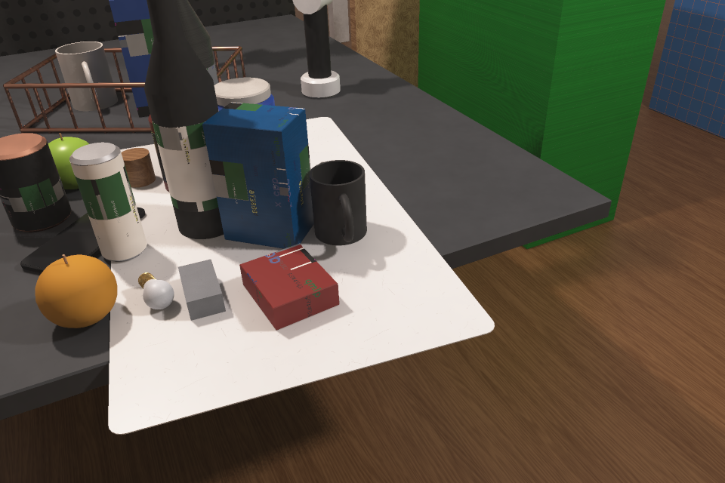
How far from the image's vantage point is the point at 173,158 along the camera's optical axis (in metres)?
0.68

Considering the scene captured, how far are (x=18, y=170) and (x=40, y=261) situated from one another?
0.388 feet

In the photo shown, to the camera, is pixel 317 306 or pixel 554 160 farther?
pixel 554 160

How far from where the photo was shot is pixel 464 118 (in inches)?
40.88

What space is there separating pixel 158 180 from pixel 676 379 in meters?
1.16

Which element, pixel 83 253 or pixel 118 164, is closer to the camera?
pixel 118 164

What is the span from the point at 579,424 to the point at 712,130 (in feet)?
5.54

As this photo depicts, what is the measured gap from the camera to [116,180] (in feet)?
2.15

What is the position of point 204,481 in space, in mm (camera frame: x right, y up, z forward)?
(-306, -463, 1145)

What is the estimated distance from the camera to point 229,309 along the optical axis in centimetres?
62.7

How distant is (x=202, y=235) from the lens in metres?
0.74

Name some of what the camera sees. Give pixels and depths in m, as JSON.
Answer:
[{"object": "block", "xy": [202, 289], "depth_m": 0.618}, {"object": "can", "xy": [109, 201], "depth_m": 0.659}]

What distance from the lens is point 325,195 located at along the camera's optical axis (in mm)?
684

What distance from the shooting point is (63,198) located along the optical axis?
30.77 inches

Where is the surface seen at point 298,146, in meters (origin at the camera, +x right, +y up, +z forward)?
(-0.073, 0.108, 0.677)

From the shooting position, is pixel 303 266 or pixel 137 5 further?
pixel 137 5

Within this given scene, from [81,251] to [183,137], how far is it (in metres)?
0.20

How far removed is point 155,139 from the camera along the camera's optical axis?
80.3 cm
